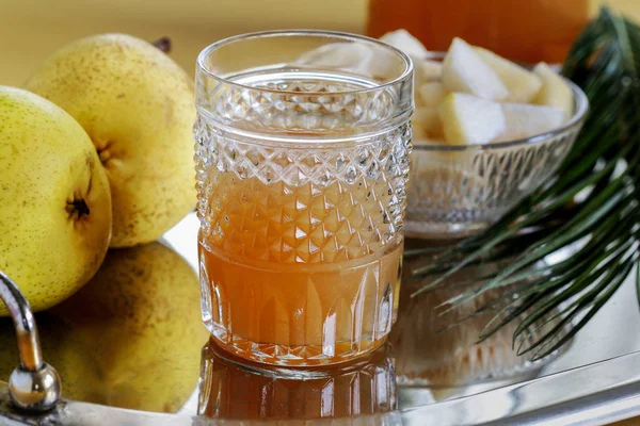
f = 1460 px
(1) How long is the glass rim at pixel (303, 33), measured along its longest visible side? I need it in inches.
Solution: About 2.7 inches
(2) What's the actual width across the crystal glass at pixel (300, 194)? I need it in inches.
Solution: About 2.6 inches
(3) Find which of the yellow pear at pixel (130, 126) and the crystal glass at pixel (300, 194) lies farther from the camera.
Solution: The yellow pear
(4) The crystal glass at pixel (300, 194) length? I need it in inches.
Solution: About 4.2 inches
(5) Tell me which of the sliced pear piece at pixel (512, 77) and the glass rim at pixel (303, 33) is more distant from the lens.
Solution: The sliced pear piece
